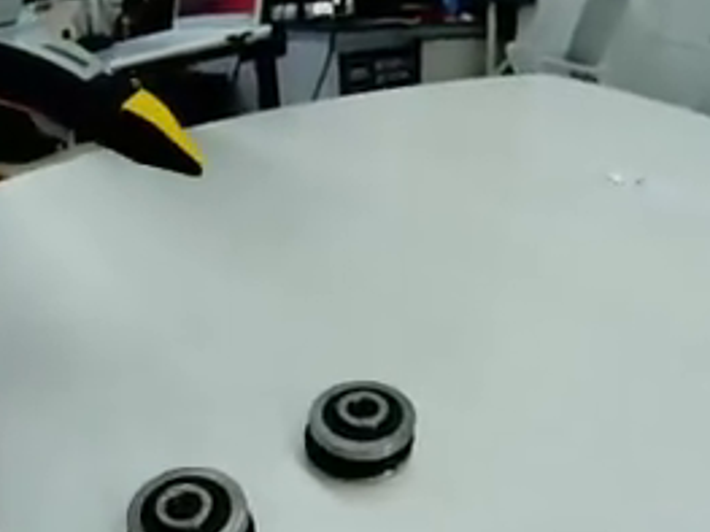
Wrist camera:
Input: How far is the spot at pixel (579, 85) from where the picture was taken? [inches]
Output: 43.2in.
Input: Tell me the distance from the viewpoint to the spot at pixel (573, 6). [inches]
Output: 87.5in.
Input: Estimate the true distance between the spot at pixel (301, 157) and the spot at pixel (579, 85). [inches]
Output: 31.1in.
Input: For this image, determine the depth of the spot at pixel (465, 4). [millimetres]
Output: 2516mm.
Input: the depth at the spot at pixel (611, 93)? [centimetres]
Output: 104.0cm.
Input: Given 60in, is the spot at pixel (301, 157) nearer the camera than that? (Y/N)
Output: Y.
